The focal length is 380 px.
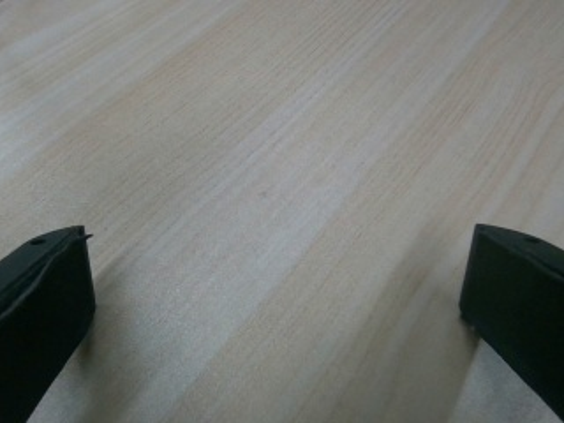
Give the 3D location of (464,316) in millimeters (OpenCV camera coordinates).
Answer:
(47, 28, 105)

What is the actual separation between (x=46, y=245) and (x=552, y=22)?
20.3 cm

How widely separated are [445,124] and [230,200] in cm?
8.0

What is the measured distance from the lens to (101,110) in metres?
0.127

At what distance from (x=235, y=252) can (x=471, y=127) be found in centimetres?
9.3

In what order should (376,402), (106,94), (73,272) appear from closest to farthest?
(73,272) → (376,402) → (106,94)

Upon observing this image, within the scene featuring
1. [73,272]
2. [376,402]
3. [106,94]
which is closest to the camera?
[73,272]

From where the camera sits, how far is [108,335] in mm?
95

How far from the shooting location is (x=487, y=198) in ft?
0.409

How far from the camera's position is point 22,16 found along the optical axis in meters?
0.145

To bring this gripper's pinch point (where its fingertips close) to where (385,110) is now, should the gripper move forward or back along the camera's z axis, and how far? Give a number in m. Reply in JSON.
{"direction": "forward", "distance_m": 0.024}

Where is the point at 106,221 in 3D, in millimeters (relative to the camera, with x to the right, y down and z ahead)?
(-52, 3, 109)

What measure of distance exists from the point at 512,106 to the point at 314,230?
0.089m

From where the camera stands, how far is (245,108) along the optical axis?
13.3cm

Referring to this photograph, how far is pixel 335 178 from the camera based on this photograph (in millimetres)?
123

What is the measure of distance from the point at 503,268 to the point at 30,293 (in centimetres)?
8.7

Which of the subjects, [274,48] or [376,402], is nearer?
[376,402]

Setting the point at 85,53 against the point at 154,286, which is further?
the point at 85,53

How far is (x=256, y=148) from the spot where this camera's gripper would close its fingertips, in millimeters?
31

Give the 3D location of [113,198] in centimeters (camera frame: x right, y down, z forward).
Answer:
(-5.2, -0.4, 11.3)

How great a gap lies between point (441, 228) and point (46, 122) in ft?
0.433

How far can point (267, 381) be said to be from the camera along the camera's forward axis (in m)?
0.094

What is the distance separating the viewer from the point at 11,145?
11.7 centimetres

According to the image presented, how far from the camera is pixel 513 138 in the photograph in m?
0.137

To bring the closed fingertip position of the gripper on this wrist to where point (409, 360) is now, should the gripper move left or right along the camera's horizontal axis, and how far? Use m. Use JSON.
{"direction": "right", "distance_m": 0.033}

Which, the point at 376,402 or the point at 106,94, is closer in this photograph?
the point at 376,402

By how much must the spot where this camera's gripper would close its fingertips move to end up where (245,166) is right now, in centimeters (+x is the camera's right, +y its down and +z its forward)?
(-1.1, -2.2, 0.8)
